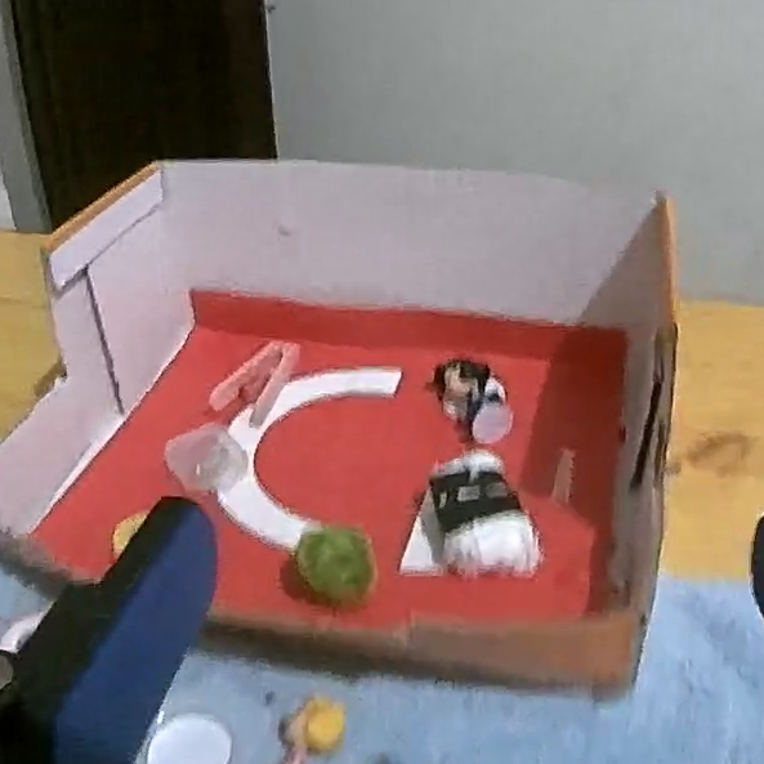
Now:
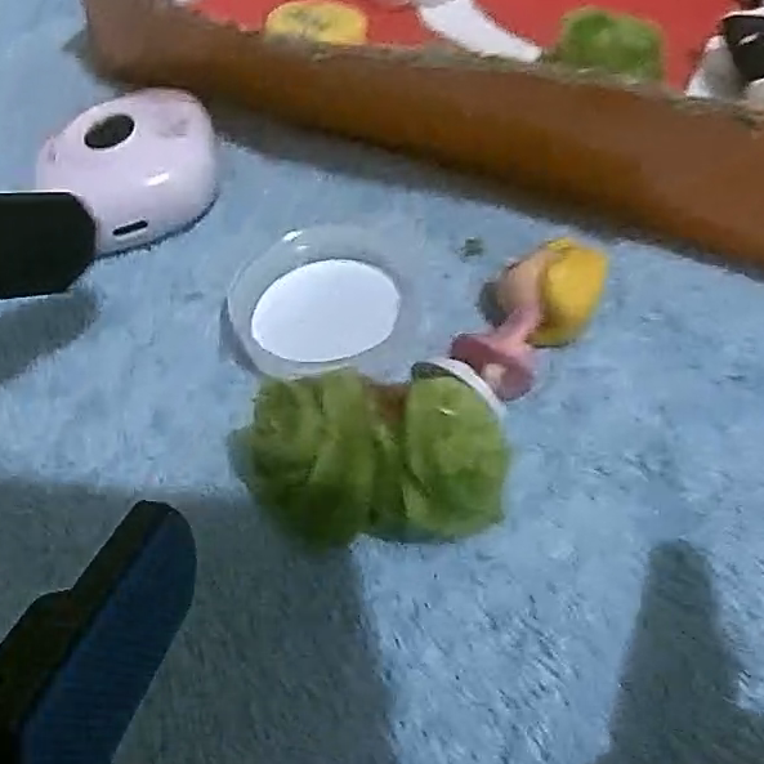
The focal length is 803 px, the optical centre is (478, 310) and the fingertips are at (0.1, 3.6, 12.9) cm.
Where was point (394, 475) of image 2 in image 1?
out of view
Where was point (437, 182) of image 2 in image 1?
[241, 650]
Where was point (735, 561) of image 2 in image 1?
out of view
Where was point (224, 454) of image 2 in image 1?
out of view
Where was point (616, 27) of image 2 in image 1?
[334, 542]
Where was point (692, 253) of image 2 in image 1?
[413, 676]
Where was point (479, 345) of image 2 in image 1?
out of view
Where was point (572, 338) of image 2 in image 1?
[333, 753]
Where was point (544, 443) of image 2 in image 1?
out of view
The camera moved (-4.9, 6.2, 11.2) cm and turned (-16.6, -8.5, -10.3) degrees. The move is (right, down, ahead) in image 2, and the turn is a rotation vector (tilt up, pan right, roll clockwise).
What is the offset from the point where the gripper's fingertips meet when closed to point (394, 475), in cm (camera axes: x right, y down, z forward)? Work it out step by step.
Match in image 1: out of view, so can't triangulate
Depth ≈ 12.1 cm
Right of the camera = (x − centre x) × depth / focal length = (394 − 478) × 12.1 / 803 = -1.3 cm
Down from the camera = (y − centre y) × depth / focal length = (475 − 310) × 12.1 / 803 = 2.5 cm
Offset = (right, down, depth) − fingertips = (-1.3, 2.5, 12.1) − (0.1, 3.6, 12.9) = (-1.4, -1.1, -0.8) cm
Between the fingers? maybe
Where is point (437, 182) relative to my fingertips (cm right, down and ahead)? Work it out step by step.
Match in image 1: (241, 650)
Lens distortion: too large to triangulate
Depth ≈ 19.6 cm
Right of the camera = (x − centre x) × depth / focal length = (437 − 478) × 19.6 / 803 = -1.0 cm
Down from the camera = (y − centre y) × depth / focal length = (182 − 310) × 19.6 / 803 = -3.1 cm
Offset = (right, down, depth) − fingertips = (-1.0, -3.1, 19.6) − (0.1, 3.6, 12.9) = (-1.1, -6.7, 6.7) cm
Between the fingers? no
